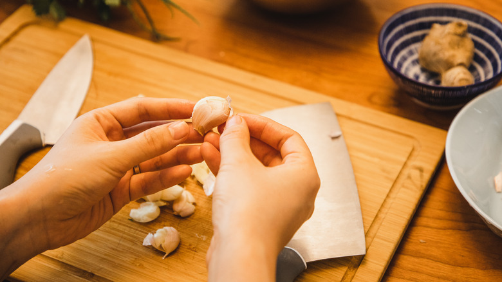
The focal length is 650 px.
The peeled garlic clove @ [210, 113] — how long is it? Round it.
3 cm
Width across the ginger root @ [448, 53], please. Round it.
5 cm
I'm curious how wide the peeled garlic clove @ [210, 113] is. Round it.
2 cm
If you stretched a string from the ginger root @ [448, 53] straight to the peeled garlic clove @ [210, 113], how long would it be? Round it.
22 cm
